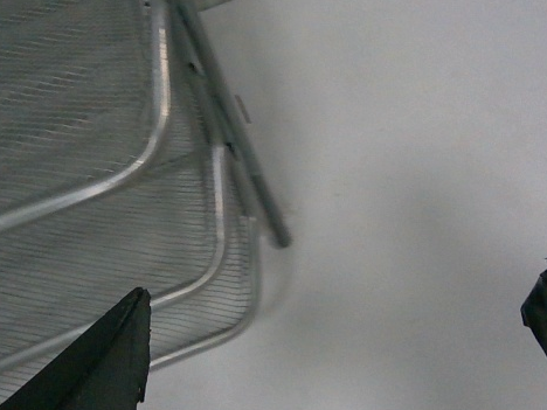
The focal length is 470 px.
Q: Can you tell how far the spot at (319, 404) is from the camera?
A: 26.0 cm
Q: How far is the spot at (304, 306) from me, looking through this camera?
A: 29.2 cm
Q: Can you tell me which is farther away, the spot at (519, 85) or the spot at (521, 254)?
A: the spot at (519, 85)
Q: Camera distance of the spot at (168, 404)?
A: 27.1 cm
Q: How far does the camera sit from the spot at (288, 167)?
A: 35.6 cm
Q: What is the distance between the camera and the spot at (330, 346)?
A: 27.6 cm
